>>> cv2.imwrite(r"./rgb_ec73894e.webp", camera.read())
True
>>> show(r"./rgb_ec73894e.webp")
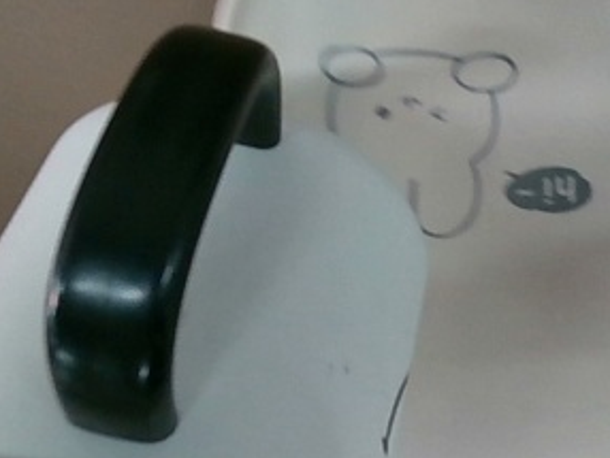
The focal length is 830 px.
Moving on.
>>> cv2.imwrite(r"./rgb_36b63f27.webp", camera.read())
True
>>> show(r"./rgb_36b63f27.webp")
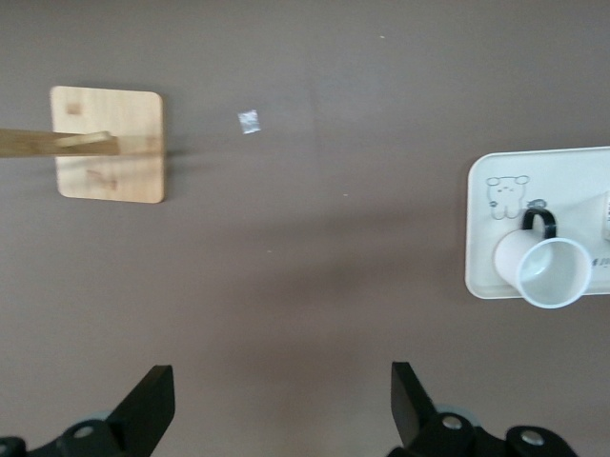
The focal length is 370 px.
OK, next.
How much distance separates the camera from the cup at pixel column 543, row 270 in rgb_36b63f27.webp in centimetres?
55.8 centimeters, roughly.
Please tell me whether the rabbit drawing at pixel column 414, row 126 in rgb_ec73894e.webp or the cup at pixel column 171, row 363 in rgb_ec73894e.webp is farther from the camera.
The rabbit drawing is more distant.
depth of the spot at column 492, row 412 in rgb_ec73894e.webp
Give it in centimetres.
Roughly 30.2 centimeters.
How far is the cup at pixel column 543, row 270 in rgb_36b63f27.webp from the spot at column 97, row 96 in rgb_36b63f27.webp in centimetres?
71.2 centimeters or so.
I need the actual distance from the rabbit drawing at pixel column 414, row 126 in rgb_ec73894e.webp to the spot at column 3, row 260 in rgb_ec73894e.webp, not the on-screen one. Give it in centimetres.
Roughly 15.0 centimeters.
